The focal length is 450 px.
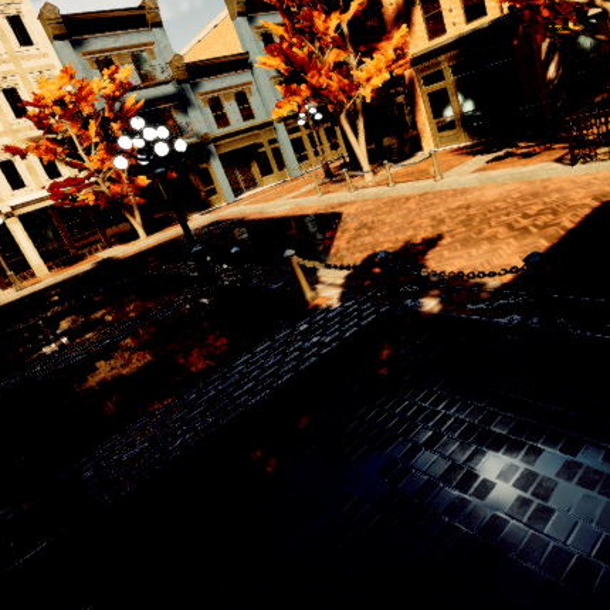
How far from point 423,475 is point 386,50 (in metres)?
16.7

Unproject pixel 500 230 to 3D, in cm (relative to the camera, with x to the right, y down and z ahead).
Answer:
(339, -130, 745)

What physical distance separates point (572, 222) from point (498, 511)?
5591mm

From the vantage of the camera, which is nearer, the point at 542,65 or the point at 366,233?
the point at 366,233

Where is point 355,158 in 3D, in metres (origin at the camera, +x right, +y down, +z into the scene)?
(2.67, -7.69, 23.09)

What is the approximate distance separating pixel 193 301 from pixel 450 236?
17.5 ft

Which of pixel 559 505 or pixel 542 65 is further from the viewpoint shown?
pixel 542 65

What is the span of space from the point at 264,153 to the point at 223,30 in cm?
836

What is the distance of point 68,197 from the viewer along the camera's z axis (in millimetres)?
22738

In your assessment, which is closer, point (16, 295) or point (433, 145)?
point (433, 145)

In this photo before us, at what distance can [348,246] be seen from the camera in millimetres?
9992

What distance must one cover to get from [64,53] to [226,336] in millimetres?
22960

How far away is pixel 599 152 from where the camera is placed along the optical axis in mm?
9273

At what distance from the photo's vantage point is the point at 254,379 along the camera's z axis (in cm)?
547

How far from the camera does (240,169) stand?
2979 cm

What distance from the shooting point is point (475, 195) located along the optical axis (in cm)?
1022

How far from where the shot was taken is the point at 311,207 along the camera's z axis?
55.0 ft

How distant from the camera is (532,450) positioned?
299cm

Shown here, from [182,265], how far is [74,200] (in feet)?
45.1

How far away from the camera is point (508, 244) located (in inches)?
265

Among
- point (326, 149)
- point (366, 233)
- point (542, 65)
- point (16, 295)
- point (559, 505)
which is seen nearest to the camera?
point (559, 505)

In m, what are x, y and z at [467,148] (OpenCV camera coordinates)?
(6.36, -6.15, 16.72)

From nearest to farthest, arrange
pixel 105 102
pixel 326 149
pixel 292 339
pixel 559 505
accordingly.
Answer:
pixel 559 505 → pixel 292 339 → pixel 105 102 → pixel 326 149
